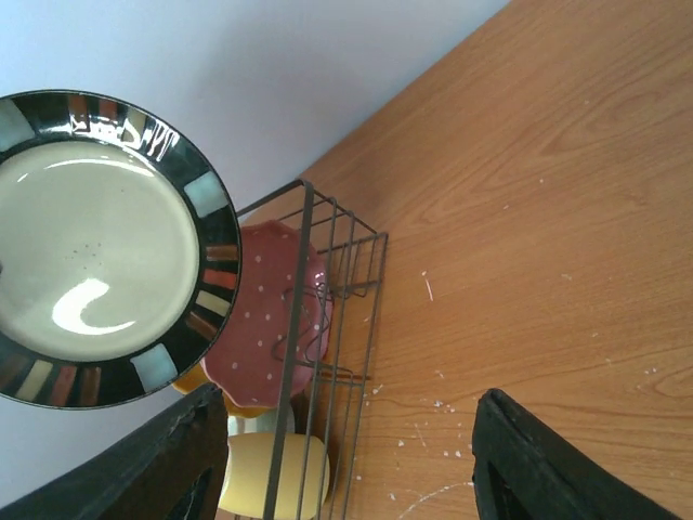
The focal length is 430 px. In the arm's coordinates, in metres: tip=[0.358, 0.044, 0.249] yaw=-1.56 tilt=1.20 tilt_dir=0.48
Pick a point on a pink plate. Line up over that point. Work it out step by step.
Pink plate: pixel (239, 363)
Where the gripper would land: (691, 452)
Offset right in the picture: about -0.312 m
Offset up in the picture: about 0.091 m
Picture right, in the arm's axes = (cos(yaw), sin(yaw)) = (cos(-1.56), sin(-1.56)) = (0.011, -1.000)
Picture up, in the arm's axes = (-sin(yaw), cos(yaw)) = (1.000, 0.011)
Move = offset right * picture right + offset up * picture up = -0.312 * (0.011, -1.000) + 0.091 * (1.000, 0.011) = (0.088, 0.313) m
Goal = tip + move = (0.358, 0.044) + (0.088, 0.313) = (0.446, 0.357) m
Length of the move = sqrt(0.088^2 + 0.313^2) = 0.325 m
Already lined up (within 0.02 m)? 0.325 >= 0.02, so no
